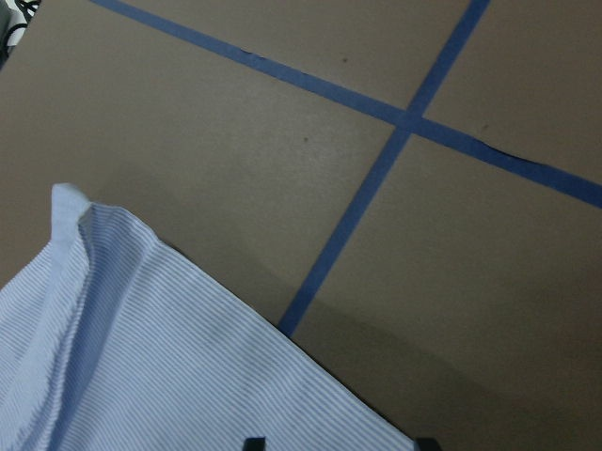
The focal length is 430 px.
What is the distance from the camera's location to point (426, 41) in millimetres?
247

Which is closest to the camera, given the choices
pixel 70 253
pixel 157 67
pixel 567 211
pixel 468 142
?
pixel 567 211

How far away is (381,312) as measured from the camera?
22.0cm

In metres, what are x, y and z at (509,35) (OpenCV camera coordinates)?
(0.109, -0.100, 0.229)

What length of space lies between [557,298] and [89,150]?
1.081 feet

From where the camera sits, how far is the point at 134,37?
1.160 feet

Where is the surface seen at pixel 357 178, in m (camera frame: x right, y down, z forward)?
(0.031, -0.026, 0.244)

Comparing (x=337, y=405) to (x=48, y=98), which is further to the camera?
(x=48, y=98)

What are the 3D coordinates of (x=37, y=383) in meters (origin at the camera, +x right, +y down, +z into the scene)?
(-0.182, 0.110, 0.298)

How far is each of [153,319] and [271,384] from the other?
0.09m

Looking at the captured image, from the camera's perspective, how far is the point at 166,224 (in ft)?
0.96

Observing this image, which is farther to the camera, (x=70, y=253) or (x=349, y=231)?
(x=70, y=253)

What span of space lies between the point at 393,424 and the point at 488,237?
10.0cm

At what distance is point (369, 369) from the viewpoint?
21.6cm

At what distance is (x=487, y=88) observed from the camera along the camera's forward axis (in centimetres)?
22.6

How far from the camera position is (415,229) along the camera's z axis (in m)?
0.22

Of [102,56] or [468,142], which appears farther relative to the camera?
[102,56]

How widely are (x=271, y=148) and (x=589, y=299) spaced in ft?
0.61

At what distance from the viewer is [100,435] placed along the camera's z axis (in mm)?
267

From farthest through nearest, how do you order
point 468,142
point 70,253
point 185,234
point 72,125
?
point 72,125
point 70,253
point 185,234
point 468,142

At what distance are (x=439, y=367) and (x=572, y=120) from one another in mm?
133

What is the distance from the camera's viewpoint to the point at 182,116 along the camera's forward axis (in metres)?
0.31

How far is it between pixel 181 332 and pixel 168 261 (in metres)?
0.04
